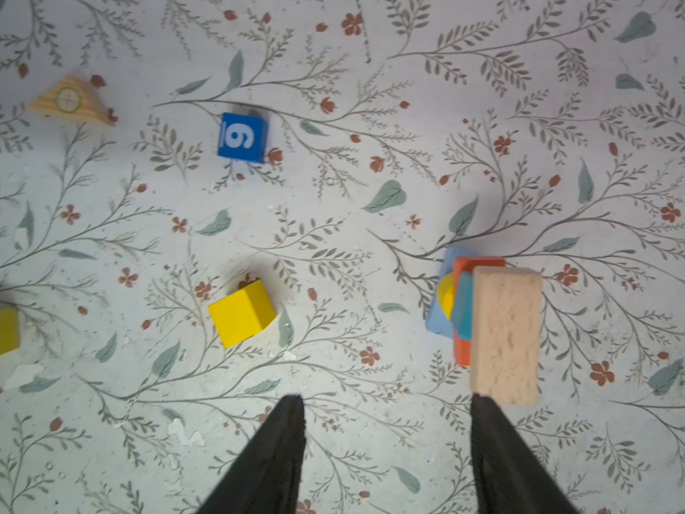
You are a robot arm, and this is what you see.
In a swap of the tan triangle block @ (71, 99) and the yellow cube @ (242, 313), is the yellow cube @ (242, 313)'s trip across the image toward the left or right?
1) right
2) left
2
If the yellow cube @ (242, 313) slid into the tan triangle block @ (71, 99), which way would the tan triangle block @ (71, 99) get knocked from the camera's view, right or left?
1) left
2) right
1
